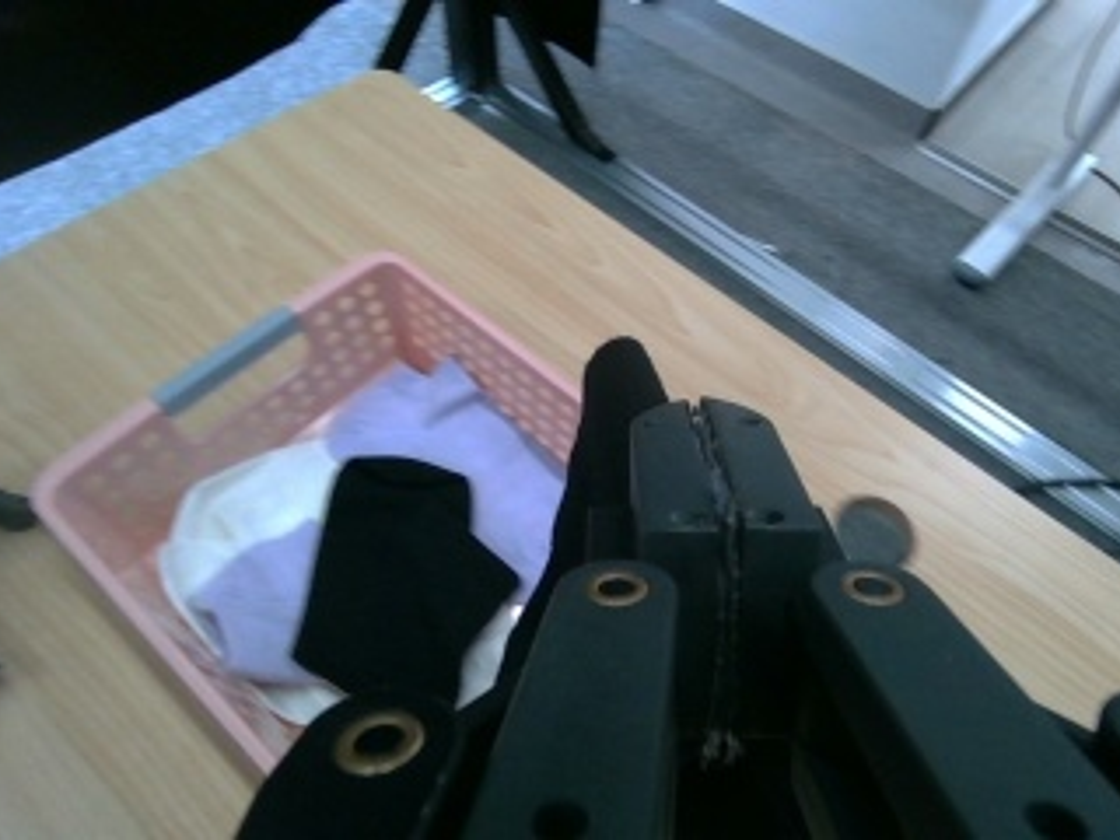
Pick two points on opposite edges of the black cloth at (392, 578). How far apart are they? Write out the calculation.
Physical size ≈ 10.2 cm
Edges: (315, 560), (502, 604)
Size in the image = √((502 - 315)² + (604 - 560)²) = 192 px
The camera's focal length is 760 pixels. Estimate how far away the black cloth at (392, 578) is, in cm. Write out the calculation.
Distance = focal length × physical size / size in the image = 760 × 10.2 / 192 = 40.4 cm
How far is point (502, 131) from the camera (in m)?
1.523
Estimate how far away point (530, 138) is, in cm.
152.4
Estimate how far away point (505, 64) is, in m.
1.615
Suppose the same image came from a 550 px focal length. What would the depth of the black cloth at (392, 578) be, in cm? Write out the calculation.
Distance = focal length × physical size / size in the image = 550 × 10.2 / 192 = 29.2 cm
